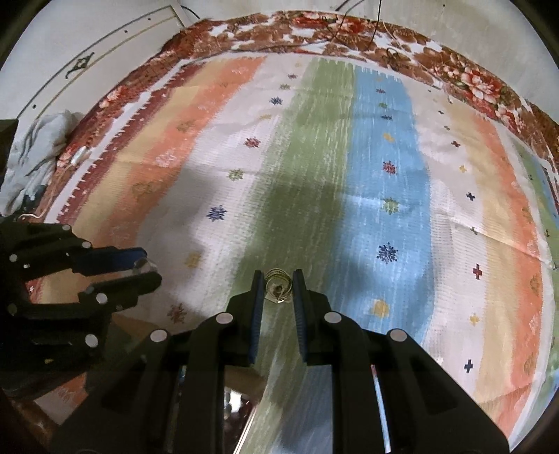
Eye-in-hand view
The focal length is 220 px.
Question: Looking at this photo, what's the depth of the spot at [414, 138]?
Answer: 27.6 cm

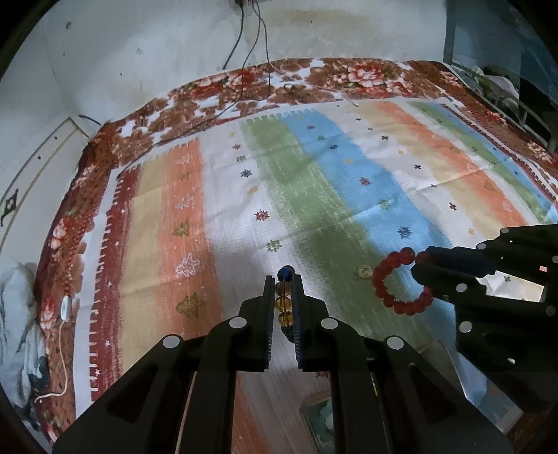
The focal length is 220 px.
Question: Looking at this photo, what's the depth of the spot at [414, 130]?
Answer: 46.9 cm

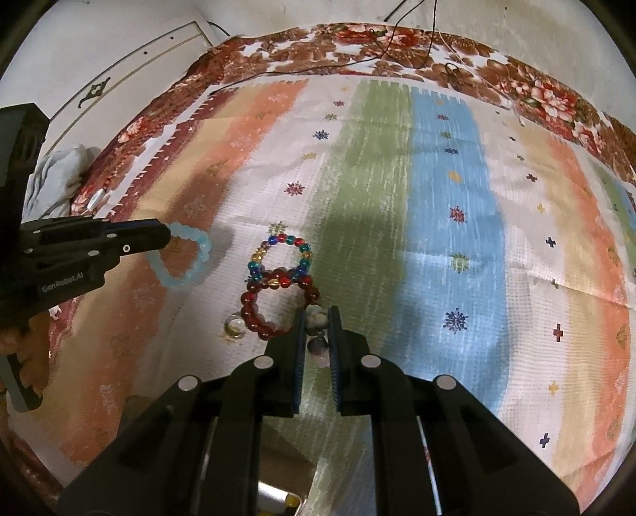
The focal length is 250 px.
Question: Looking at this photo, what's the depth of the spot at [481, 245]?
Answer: 21.5 cm

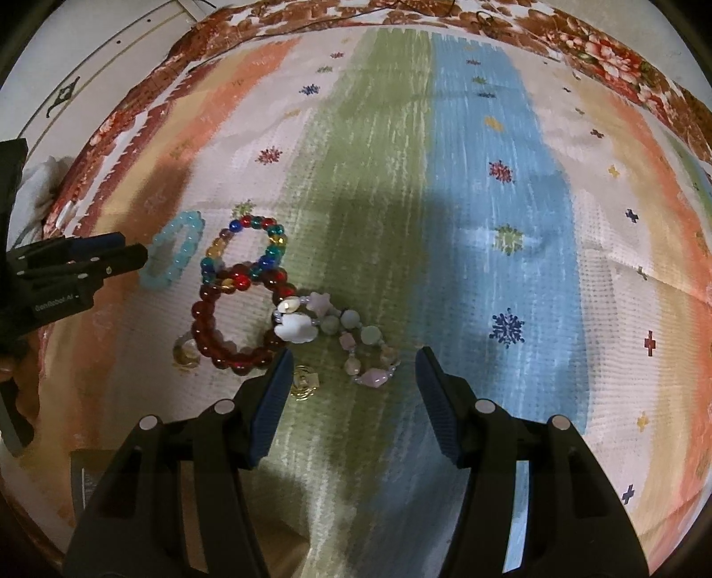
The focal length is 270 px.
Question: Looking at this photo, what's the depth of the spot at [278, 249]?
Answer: 16.8 cm

